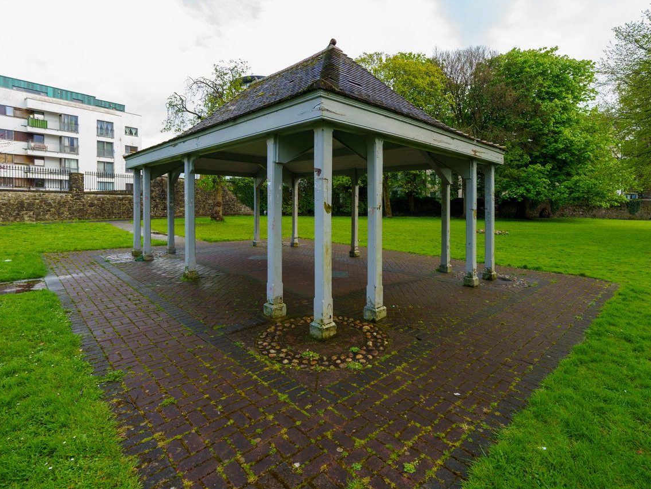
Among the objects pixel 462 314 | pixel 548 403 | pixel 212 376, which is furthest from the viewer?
pixel 462 314

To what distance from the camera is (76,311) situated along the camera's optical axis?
5.96m

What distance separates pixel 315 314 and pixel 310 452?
7.82 feet

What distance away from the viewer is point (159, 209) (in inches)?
1089

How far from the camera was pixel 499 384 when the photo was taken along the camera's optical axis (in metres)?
3.64

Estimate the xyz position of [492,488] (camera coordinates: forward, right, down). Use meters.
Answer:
(2.23, 1.11, 1.62)

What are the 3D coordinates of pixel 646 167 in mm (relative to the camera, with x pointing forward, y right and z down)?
(16803, 16068, -3837)

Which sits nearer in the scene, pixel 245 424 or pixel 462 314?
pixel 245 424

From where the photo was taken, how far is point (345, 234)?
60.6 ft

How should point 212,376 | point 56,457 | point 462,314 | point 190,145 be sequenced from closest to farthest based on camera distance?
point 56,457
point 212,376
point 462,314
point 190,145

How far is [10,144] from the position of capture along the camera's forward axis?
39442mm

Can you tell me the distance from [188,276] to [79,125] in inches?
1853

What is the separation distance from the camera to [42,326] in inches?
201

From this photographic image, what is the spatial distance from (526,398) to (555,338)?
2093 millimetres

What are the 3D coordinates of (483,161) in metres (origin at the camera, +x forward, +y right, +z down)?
(7.99, 3.68, -1.93)

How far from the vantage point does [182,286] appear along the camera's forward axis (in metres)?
7.74

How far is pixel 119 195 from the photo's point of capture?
25.6 m

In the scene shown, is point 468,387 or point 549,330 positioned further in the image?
point 549,330

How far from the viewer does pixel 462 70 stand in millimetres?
30164

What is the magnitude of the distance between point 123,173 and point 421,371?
52.0 metres

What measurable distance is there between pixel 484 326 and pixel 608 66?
65.7ft

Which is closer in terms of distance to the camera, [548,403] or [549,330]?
[548,403]

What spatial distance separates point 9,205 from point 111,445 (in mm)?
24507
